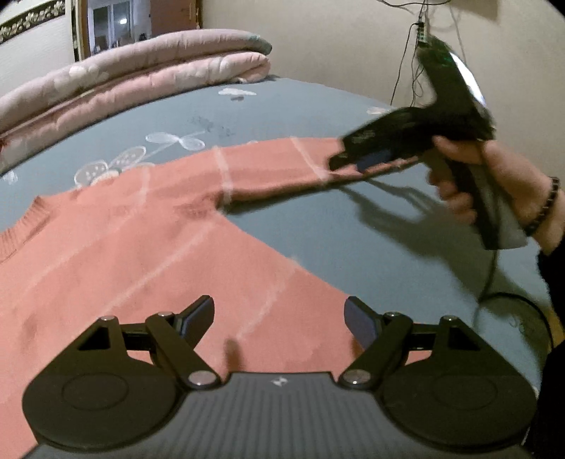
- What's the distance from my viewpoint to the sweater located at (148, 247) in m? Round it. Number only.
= 0.22
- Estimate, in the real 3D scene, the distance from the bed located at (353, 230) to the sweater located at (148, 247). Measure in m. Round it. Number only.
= 0.20
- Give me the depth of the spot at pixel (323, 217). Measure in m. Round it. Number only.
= 0.27
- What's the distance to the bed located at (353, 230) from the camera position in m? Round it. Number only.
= 0.26
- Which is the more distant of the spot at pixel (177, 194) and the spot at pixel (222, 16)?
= spot at pixel (222, 16)
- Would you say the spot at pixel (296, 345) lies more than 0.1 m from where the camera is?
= yes
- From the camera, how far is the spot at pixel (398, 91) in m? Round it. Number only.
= 0.98
